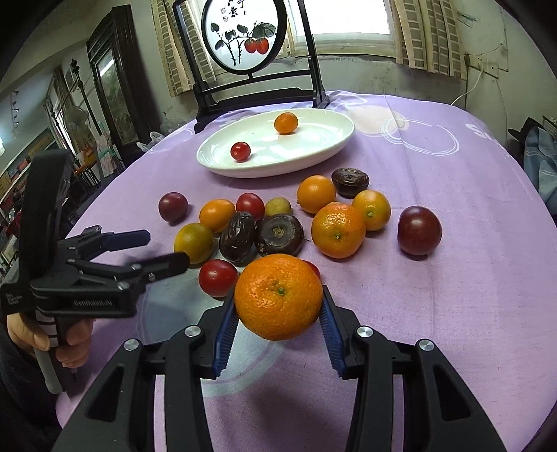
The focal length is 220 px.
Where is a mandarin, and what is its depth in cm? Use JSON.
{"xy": [279, 296], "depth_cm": 9.2}
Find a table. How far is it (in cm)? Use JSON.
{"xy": [453, 313], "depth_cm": 11.4}
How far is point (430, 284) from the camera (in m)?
0.136
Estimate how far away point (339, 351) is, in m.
0.069
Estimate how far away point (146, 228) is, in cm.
26.4
